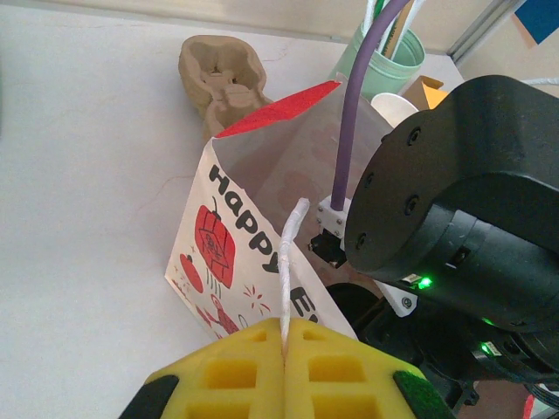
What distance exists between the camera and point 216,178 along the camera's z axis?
158 mm

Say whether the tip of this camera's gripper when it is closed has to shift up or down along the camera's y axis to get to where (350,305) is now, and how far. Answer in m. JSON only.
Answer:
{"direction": "down", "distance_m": 0.044}

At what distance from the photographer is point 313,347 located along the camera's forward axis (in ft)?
0.24

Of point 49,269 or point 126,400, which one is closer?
point 126,400

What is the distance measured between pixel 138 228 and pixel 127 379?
0.523ft

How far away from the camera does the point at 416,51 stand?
1.644 ft

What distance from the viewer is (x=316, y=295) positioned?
0.15m

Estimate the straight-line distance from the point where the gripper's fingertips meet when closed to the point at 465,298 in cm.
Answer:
5.8

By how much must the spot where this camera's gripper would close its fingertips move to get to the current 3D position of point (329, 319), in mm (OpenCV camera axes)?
(20, 14, 57)

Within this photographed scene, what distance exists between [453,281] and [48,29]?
0.60 metres

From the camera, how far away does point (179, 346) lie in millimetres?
359

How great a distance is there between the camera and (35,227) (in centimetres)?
36.3

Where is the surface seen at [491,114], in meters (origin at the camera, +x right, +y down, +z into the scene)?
(0.054, -0.024, 0.087)

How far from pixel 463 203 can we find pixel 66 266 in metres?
0.39

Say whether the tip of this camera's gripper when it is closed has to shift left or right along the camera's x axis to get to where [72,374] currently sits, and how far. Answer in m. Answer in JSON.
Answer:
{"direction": "left", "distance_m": 0.196}

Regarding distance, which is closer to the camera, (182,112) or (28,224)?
(28,224)

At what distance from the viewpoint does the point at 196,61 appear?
0.44m

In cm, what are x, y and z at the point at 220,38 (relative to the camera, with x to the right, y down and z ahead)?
(-8.2, -23.5, 47.1)

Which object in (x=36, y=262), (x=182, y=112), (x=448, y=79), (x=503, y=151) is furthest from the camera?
(x=448, y=79)

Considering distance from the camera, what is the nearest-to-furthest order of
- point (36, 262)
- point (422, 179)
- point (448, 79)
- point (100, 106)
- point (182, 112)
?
point (422, 179), point (36, 262), point (100, 106), point (182, 112), point (448, 79)

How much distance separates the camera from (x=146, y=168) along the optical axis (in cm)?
43.6

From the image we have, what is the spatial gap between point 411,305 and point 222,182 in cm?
12.5

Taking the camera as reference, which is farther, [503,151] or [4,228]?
[4,228]

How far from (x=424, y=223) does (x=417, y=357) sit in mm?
125

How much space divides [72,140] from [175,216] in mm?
158

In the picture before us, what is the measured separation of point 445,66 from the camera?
2.636 feet

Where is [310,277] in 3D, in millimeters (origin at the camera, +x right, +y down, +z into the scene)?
(13, 28, 143)
